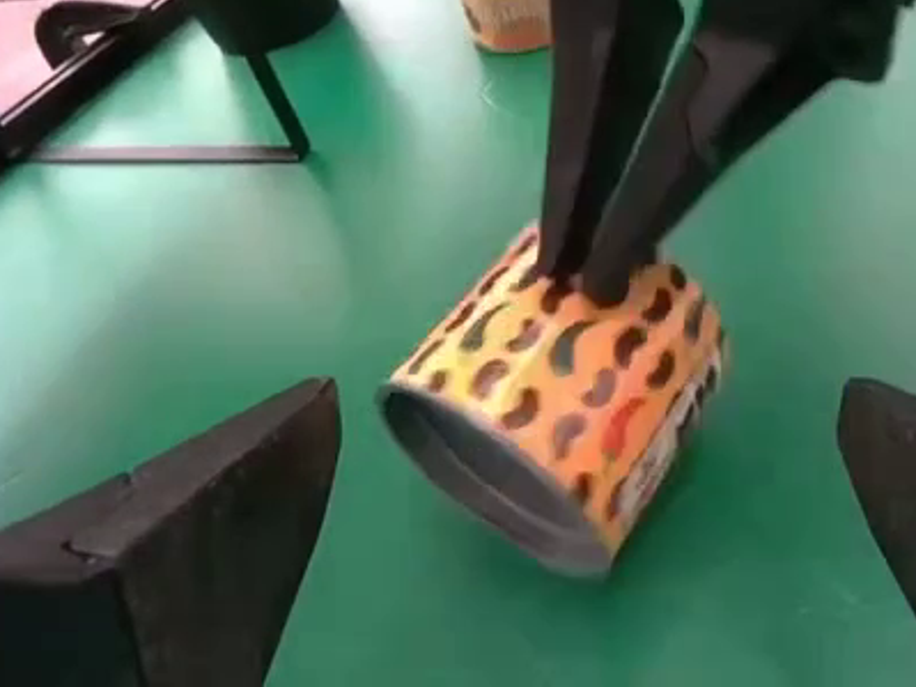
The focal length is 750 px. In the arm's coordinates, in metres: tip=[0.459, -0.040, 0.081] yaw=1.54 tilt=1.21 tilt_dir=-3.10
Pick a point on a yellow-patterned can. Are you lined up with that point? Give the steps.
Yellow-patterned can: at (547, 396)
Going straight down, the gripper lands at: (640, 640)
Error right in the picture ~ -0.010 m
Error up in the picture ~ 0.024 m
Picture right, in the arm's axes = (cos(yaw), sin(yaw)) = (cos(1.54), sin(1.54)) = (0.031, 1.000)
Picture up, in the arm's axes = (-sin(yaw), cos(yaw)) = (-1.000, 0.031)
Move = error right * picture right + error up * picture up = -0.010 * (0.031, 1.000) + 0.024 * (-1.000, 0.031) = (-0.024, -0.009) m
Target = tip + move = (0.459, -0.040) + (-0.024, -0.009) = (0.435, -0.049) m
Length of the move = sqrt((-0.024)**2 + (-0.009)**2) = 0.026 m
Lined up (within 0.02 m)? 0.026 >= 0.02, so no
